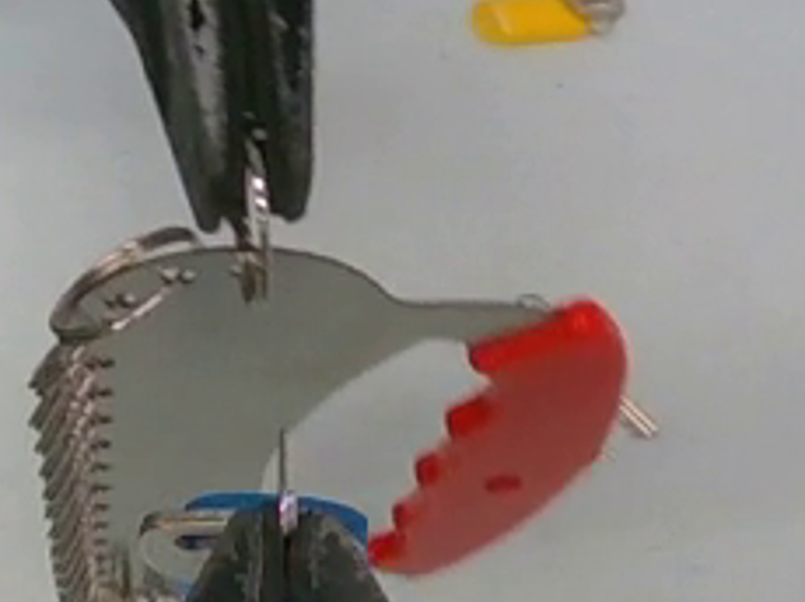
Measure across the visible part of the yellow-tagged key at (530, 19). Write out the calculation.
True size ~ 4.3 cm
Edges: (474, 19), (586, 19)
Size in the image = 586 - 474 = 112 px
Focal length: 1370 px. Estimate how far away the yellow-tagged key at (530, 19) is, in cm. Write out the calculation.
Distance from the camera = focal length * true size / size in the image = 1370 * 4.3 / 112 = 52.6 cm
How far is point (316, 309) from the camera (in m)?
0.190
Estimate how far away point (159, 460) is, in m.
0.205
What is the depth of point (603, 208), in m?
0.476
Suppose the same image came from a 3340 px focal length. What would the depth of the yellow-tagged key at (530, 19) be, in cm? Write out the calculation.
Distance from the camera = focal length * true size / size in the image = 3340 * 4.3 / 112 = 128.2 cm
